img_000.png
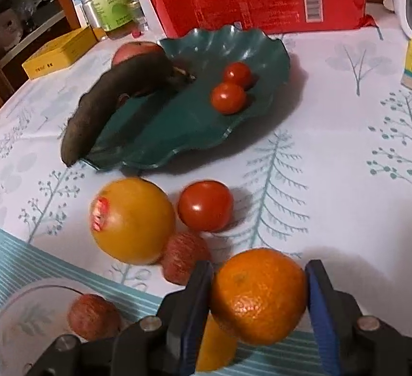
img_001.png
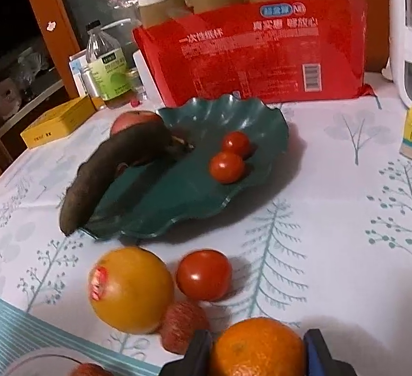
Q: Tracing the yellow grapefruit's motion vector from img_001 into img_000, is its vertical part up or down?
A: up
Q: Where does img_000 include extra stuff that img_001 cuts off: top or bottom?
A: bottom
